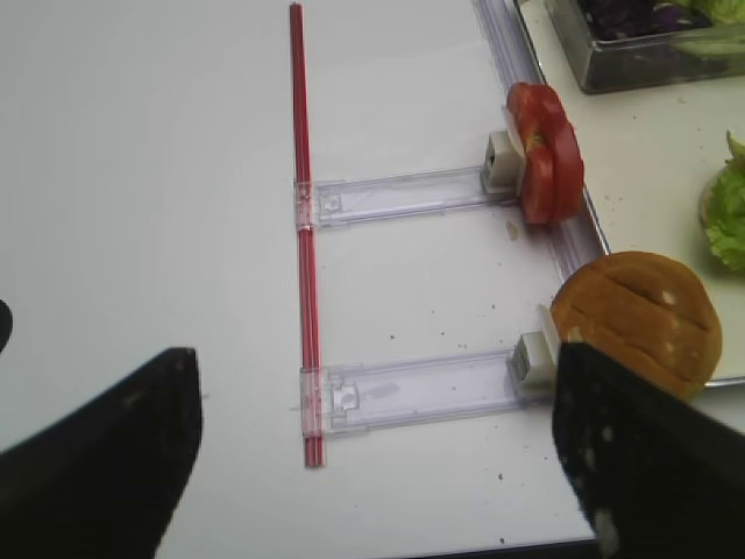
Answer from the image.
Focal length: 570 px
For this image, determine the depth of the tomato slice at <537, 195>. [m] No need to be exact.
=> The tomato slice at <537, 195> sits about 0.34 meters away.
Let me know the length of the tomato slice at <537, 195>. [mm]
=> Probably 46 millimeters.
